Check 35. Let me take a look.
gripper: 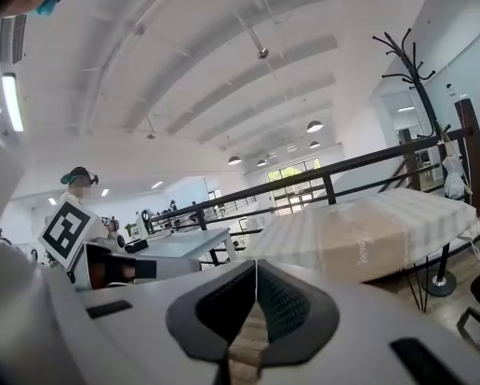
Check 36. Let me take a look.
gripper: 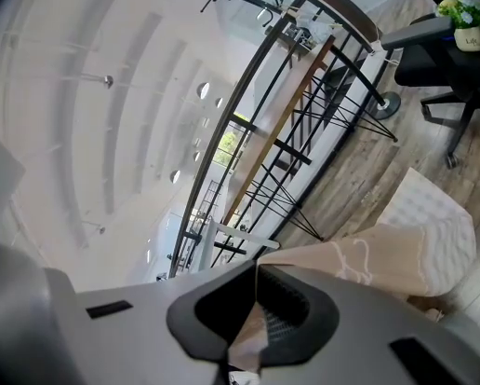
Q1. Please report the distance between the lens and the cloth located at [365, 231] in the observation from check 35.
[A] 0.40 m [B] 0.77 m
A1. [A]

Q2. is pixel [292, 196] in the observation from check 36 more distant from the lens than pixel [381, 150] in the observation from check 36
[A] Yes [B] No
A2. [A]

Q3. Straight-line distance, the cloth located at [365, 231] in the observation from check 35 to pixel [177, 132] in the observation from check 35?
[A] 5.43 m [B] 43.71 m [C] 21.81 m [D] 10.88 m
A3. [A]

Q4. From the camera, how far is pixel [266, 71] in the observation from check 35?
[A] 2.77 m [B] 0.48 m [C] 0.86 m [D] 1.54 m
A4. [A]

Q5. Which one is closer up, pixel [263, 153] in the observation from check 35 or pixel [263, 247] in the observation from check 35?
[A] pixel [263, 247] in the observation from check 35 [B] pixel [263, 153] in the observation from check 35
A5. [A]

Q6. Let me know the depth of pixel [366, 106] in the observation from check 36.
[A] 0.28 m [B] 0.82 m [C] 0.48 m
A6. [B]

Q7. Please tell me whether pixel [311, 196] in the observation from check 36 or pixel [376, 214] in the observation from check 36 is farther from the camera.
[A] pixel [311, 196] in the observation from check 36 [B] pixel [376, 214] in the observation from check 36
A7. [A]

